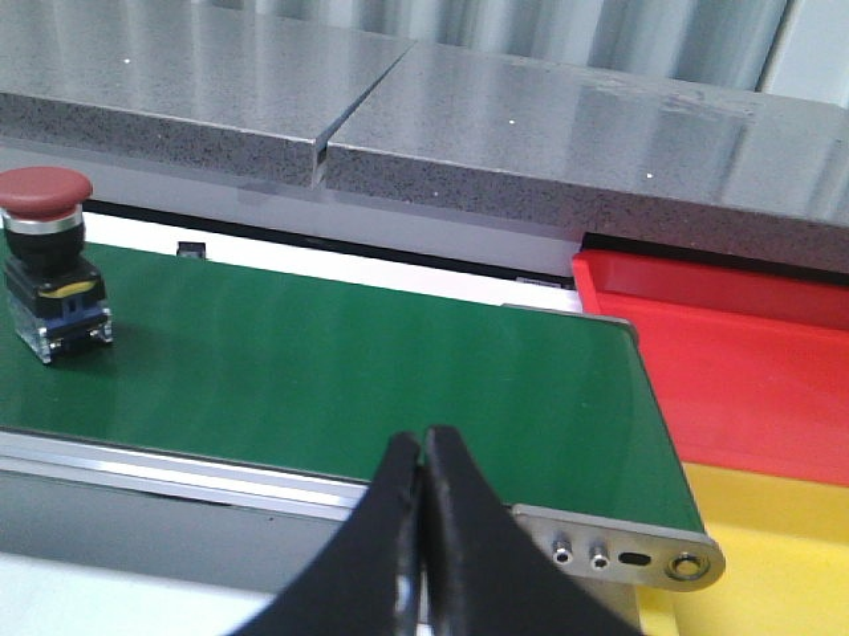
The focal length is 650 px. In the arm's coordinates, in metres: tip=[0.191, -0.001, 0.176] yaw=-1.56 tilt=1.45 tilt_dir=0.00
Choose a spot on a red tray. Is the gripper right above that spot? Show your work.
Red tray: pixel (742, 358)
Going straight down, the gripper lands: below the image
Error right in the image ~ 0.248 m
Error up in the image ~ 0.326 m
Image right, in the arm's axes = (cos(yaw), sin(yaw)) = (cos(-1.56), sin(-1.56)) = (0.011, -1.000)
Image up, in the arm's axes = (-sin(yaw), cos(yaw)) = (1.000, 0.011)
Move = error right * image right + error up * image up = 0.248 * (0.011, -1.000) + 0.326 * (1.000, 0.011) = (0.329, -0.244) m
New position = tip + move = (0.191, -0.001) + (0.329, -0.244) = (0.520, -0.245) m
Distance to move = sqrt(0.329**2 + (-0.244)**2) = 0.410 m
Lined up (within 0.02 m)? 0.410 >= 0.02, so no
